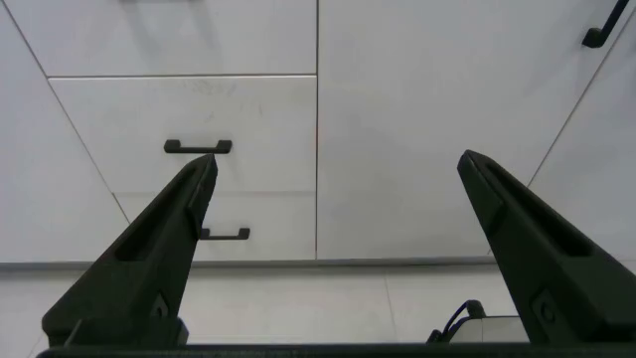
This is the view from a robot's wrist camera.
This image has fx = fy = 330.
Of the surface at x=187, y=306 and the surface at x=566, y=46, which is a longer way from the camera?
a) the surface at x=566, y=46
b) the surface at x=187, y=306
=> b
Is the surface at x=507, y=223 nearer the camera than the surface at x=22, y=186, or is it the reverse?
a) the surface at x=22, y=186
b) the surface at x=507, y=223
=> b
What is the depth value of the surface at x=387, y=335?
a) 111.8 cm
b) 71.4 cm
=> b
